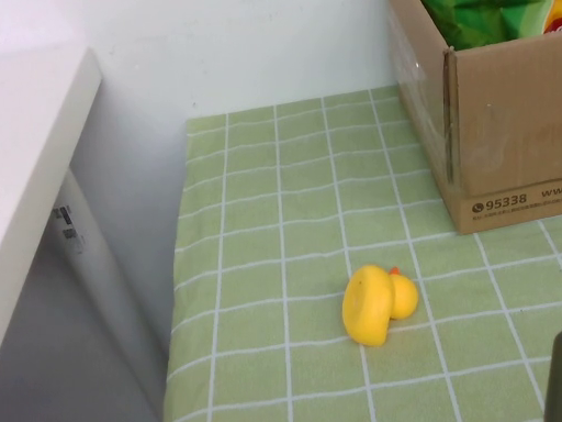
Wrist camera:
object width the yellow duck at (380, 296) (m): 0.051
